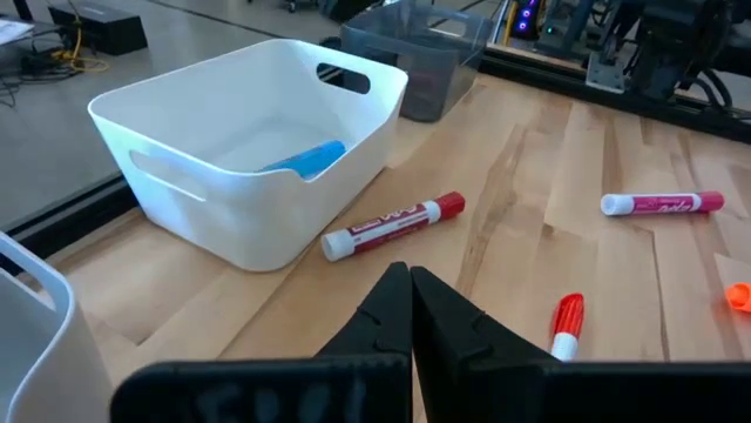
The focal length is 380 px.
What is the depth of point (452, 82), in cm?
41.4
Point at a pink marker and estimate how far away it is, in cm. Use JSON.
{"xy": [618, 205], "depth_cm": 31.8}
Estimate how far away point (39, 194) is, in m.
1.492
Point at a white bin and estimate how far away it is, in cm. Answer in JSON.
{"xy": [202, 123], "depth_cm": 30.2}
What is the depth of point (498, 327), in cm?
7.0
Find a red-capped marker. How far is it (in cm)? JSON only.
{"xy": [569, 311], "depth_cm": 23.0}
